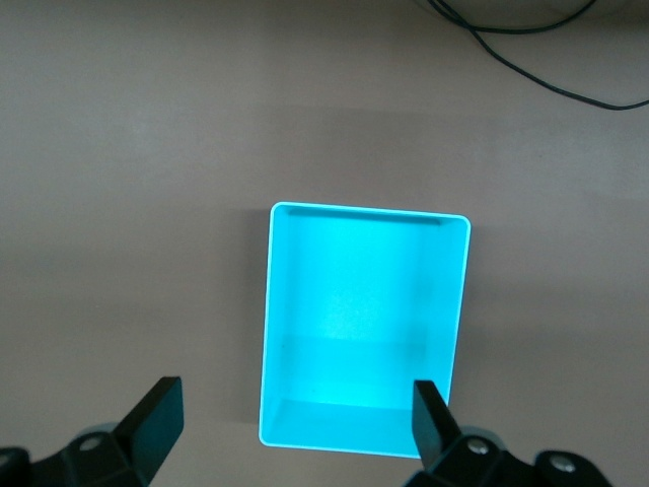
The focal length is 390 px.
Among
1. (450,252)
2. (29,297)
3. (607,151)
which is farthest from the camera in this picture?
(29,297)

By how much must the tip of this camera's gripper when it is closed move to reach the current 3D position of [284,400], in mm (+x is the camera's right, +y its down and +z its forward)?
(-55, 181, 443)

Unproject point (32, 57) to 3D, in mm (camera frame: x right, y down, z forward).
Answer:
(-421, -269, 557)

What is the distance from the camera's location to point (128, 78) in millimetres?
557

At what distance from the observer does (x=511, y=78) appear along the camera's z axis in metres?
0.545

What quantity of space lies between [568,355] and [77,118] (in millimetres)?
811

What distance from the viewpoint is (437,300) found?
559 mm

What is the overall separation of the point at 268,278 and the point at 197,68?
31.8 centimetres

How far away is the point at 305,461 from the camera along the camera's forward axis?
62.4 centimetres

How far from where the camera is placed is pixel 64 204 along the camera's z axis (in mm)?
582

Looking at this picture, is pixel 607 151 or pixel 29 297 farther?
pixel 29 297

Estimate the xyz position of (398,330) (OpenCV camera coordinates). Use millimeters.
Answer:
(107, 128, 592)

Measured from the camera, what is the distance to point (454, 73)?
21.49 inches

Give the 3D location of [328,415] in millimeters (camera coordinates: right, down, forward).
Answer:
(2, 252, 578)

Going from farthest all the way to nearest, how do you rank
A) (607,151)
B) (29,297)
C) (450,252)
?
(29,297) → (607,151) → (450,252)

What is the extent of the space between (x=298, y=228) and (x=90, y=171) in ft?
1.046

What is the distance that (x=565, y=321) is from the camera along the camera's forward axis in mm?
585

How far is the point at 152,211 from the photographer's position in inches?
22.85

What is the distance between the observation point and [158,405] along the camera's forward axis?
129 mm

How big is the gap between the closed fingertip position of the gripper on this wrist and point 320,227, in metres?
0.422

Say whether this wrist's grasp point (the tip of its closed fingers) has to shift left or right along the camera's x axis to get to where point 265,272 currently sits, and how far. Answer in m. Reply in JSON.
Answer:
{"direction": "left", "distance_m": 0.081}

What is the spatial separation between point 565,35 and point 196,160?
546 millimetres

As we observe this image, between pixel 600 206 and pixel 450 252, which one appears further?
pixel 600 206

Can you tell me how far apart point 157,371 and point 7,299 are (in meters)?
0.257

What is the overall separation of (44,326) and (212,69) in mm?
471

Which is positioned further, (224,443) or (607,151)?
(224,443)

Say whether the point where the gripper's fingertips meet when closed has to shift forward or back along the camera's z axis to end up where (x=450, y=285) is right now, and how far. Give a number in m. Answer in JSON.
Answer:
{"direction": "forward", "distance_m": 0.348}
